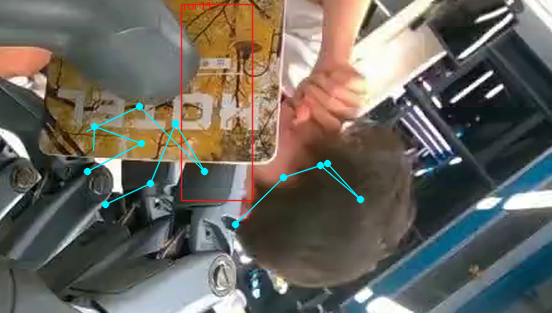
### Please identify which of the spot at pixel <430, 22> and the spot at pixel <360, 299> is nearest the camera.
That's the spot at pixel <430, 22>.

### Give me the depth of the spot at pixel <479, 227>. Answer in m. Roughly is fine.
Around 4.4 metres.

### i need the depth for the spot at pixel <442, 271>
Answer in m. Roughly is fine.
4.4 metres, roughly.

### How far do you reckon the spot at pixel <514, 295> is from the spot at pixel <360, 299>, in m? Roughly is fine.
1.1 metres or so.

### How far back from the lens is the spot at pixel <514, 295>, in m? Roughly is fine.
Roughly 3.9 metres from the viewpoint.

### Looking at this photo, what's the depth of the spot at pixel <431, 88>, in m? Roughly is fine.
Roughly 6.5 metres from the viewpoint.

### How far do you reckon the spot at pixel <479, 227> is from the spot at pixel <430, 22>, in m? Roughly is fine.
2.0 metres

